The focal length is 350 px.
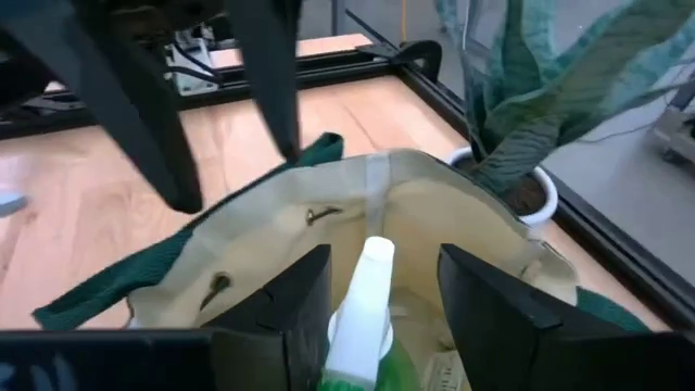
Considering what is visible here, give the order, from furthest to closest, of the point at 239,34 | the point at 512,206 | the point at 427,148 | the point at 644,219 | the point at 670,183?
the point at 670,183, the point at 644,219, the point at 427,148, the point at 512,206, the point at 239,34

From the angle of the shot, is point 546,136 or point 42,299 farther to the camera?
point 42,299

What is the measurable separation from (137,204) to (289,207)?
251 mm

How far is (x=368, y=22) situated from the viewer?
9.902 feet

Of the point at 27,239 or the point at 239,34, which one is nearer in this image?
the point at 239,34

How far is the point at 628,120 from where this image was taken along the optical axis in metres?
2.07

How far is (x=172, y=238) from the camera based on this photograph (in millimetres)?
150

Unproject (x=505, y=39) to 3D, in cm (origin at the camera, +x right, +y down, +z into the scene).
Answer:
(10.0, -10.2, 22.4)

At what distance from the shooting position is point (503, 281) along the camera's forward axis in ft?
0.25

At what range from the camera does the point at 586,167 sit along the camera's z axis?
5.708 ft

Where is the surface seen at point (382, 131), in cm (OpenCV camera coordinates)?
(4.4, -8.8, 46.0)

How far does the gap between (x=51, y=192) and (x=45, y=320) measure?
1.040 ft

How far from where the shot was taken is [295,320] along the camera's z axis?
6.4 centimetres

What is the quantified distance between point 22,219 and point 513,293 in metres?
0.43

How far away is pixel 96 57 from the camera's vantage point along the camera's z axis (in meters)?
0.08

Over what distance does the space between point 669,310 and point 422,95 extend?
1.220ft

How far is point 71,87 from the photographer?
8.4 cm
